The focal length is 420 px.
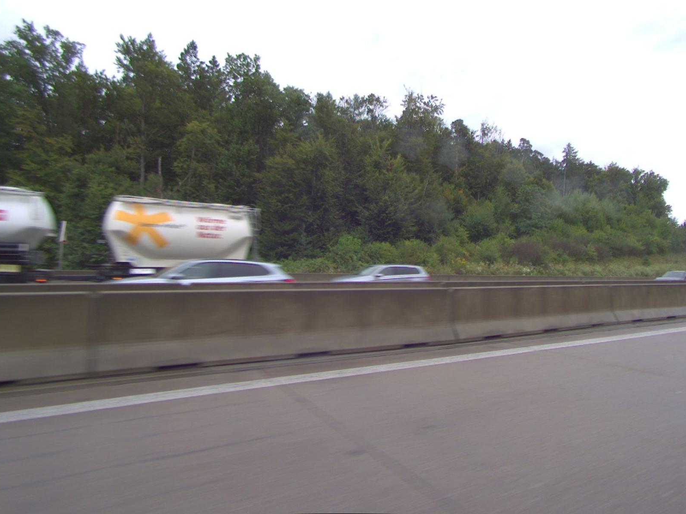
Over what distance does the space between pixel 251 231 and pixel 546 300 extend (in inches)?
468

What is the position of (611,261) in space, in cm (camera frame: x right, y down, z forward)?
(3496, 62, 5467)

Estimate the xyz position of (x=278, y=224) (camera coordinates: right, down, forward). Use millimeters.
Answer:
(-2830, -1370, 18479)

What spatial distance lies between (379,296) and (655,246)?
85.2 meters

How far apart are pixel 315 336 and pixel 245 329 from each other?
1.14m

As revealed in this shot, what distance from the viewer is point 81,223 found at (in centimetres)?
1475

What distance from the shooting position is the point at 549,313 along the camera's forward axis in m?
9.89

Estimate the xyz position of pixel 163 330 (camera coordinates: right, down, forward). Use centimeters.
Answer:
(-244, 96, 576)

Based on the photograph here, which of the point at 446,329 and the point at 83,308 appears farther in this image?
the point at 446,329

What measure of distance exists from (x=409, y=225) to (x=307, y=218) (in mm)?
13086

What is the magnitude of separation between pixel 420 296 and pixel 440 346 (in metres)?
0.95

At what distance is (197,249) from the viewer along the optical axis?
1697cm

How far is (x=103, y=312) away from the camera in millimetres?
5442

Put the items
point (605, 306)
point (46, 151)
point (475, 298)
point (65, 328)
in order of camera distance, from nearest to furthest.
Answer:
point (65, 328), point (475, 298), point (605, 306), point (46, 151)

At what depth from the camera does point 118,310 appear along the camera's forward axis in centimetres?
550

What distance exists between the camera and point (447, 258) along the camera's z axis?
40653 mm

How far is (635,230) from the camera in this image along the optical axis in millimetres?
70470

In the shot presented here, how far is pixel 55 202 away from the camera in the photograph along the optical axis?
47.9 feet

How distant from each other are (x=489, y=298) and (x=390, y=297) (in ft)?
8.29

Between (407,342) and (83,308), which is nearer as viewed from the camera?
(83,308)

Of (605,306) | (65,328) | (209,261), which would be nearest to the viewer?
(65,328)

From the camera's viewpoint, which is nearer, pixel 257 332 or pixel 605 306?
pixel 257 332

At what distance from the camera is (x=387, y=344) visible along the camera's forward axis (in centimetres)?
736
